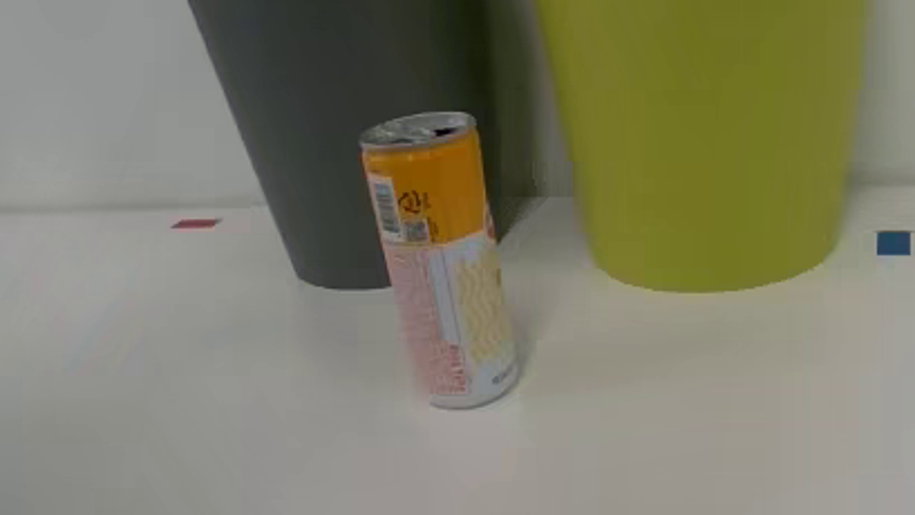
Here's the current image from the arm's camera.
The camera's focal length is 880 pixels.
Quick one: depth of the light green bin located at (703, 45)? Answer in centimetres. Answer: In camera coordinates, the light green bin located at (703, 45) has a depth of 42.9 cm.
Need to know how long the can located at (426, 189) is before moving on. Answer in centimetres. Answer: In real life, the can located at (426, 189) is about 14.0 cm long.
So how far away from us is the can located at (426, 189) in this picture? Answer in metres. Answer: Looking through the camera, the can located at (426, 189) is about 0.375 m away.
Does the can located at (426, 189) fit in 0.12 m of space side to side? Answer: yes
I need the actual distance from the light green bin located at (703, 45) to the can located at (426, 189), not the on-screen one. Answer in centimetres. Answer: The distance from the light green bin located at (703, 45) to the can located at (426, 189) is 16.3 cm.
